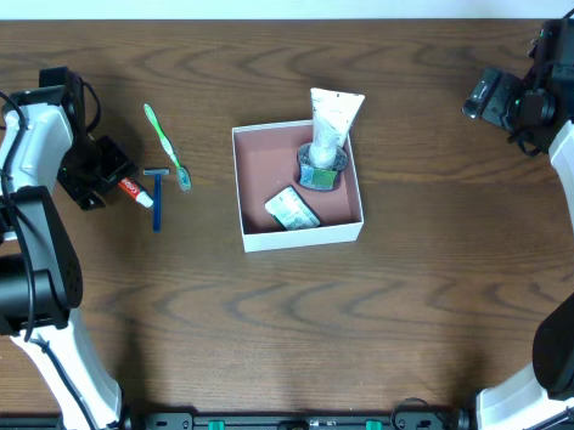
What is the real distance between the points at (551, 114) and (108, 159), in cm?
59.5
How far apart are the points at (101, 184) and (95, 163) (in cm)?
4.4
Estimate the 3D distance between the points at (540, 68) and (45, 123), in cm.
56.1
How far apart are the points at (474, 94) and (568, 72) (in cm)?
15.8
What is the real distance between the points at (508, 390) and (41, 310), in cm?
50.2
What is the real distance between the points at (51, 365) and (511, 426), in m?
0.504
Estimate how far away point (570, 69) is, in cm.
59.7
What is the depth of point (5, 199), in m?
0.516
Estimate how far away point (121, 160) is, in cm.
83.7
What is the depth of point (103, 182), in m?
0.834
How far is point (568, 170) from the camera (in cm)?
53.6
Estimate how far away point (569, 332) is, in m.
0.459
